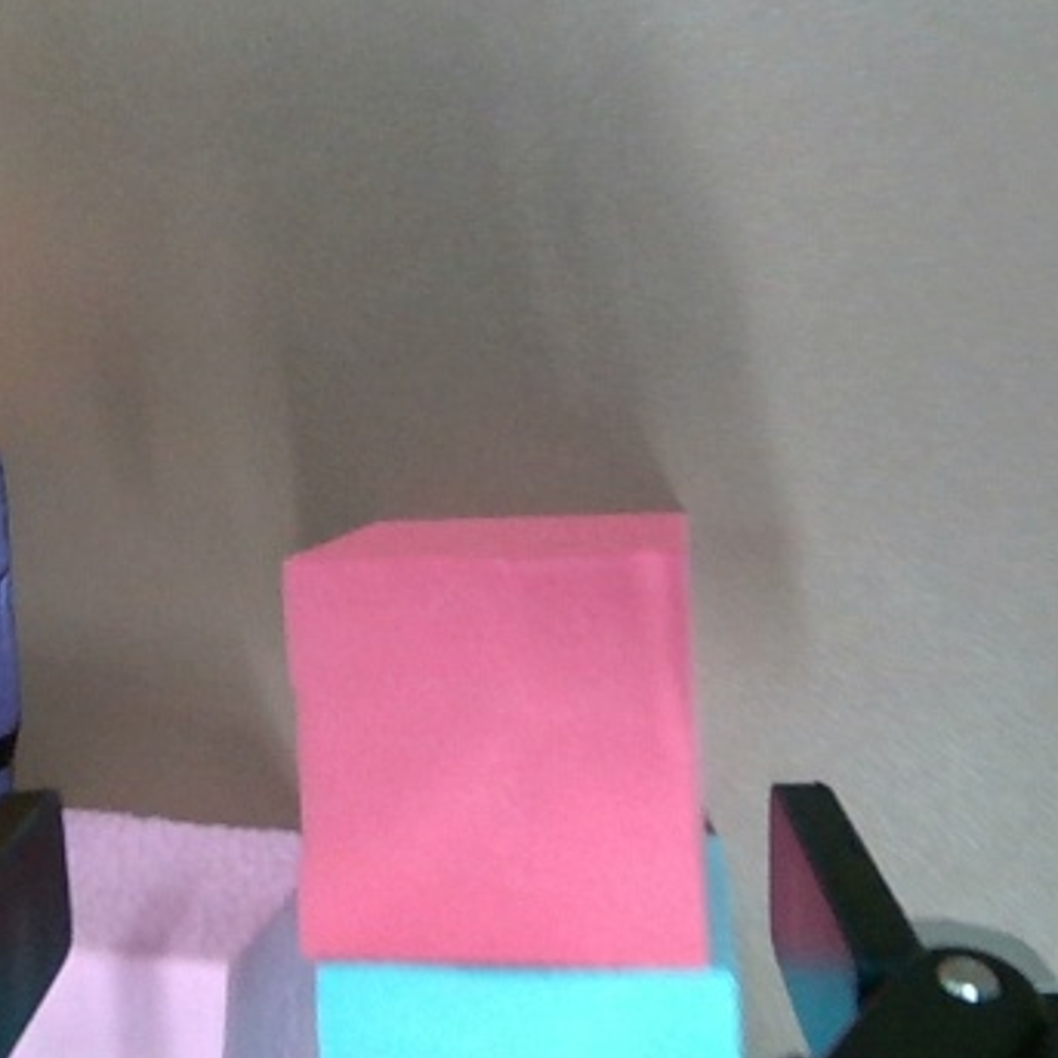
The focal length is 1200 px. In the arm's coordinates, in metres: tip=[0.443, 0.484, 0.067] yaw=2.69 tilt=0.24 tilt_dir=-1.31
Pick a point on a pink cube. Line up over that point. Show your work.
Pink cube: pixel (488, 673)
Spot straight below the gripper: (422, 806)
Gap right in the picture ≈ 0.010 m
Gap up in the picture ≈ 0.018 m
Picture right, in the arm's axes = (cos(yaw), sin(yaw)) = (cos(2.69), sin(2.69)) = (-0.900, 0.436)
Picture up, in the arm's axes = (-sin(yaw), cos(yaw)) = (-0.436, -0.900)
Move = gap right × picture right + gap up × picture up = 0.010 × (-0.900, 0.436) + 0.018 × (-0.436, -0.900) = (-0.017, -0.012) m
Goal = tip + move = (0.443, 0.484) + (-0.017, -0.012) = (0.426, 0.472) m
Length of the move = √((-0.017)² + (-0.012)²) = 0.021 m
Lined up already (within 0.02 m)? 0.021 ≥ 0.02, so no
